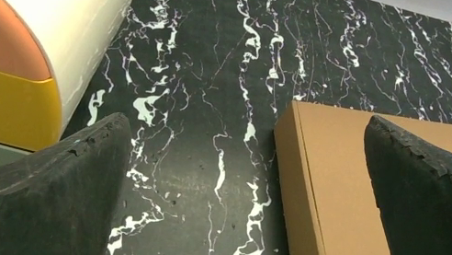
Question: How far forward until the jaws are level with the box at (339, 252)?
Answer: 22 millimeters.

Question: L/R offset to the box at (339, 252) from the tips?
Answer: Right 79 millimeters.

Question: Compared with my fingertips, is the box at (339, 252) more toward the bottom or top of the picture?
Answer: Bottom.

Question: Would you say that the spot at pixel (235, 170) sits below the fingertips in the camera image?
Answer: Yes.

